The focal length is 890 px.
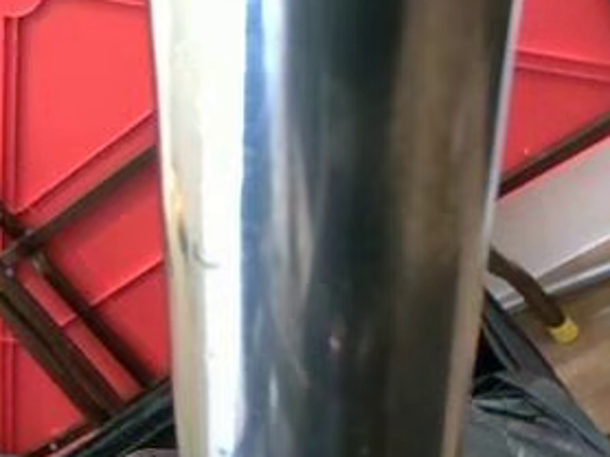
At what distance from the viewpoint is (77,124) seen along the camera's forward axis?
871 mm

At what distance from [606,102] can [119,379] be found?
1.816 feet

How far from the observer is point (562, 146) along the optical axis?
845mm

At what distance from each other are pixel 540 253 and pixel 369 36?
3.078 ft

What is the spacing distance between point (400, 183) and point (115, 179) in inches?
33.68

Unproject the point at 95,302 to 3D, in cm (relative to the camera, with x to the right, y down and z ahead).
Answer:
(-22.6, 7.9, 94.5)

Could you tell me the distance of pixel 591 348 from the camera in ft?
3.039

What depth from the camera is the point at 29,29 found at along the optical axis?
0.841 meters

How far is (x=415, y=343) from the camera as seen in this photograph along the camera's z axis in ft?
0.196

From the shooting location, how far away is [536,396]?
18.79 inches

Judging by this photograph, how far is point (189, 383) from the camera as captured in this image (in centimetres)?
6.0

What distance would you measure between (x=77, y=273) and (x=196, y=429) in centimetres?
90.7

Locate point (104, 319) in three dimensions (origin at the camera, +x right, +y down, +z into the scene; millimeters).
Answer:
(-219, 99, 953)

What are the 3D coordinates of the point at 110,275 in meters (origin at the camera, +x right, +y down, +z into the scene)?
(-0.206, 0.050, 0.932)

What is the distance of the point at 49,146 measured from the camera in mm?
884

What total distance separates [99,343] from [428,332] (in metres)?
0.929

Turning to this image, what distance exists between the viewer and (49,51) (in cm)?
84.6
